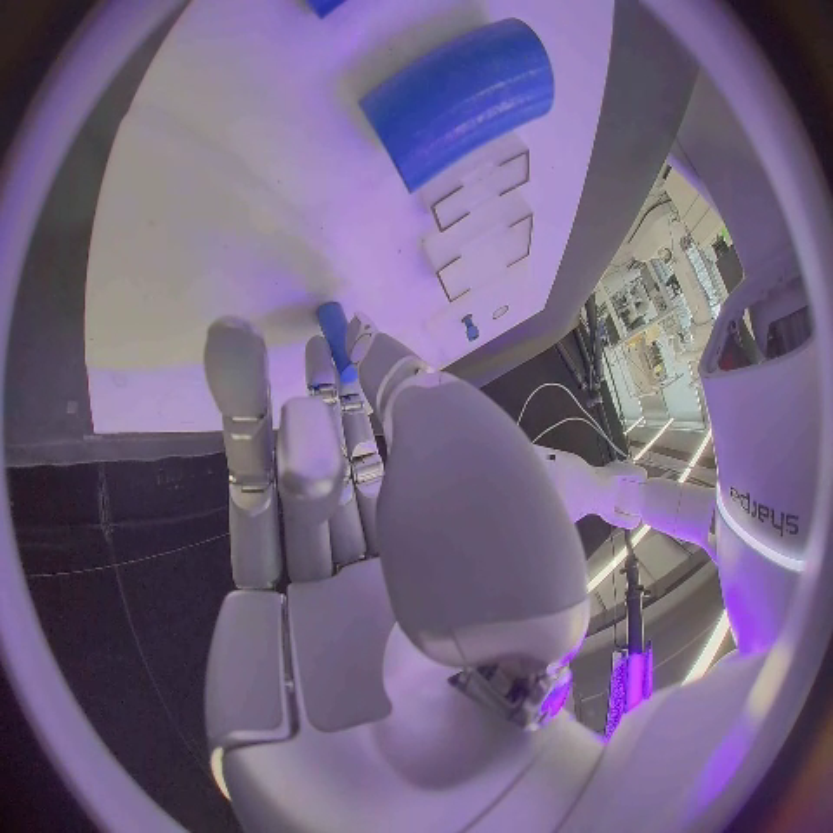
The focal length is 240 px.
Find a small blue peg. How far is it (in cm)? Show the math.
Pixel: (334, 332)
Edges: (326, 303), (348, 368)
Size in pixels = sqrt((348 - 326)^2 + (368 - 303)^2) = 69 px
Actual size: about 3.8 cm
Depth = focal length * actual size / size in pixels = 240 * 3.8 / 69 = 13.2 cm
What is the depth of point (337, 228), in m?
0.102
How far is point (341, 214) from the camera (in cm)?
9.6
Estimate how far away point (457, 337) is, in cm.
28.2
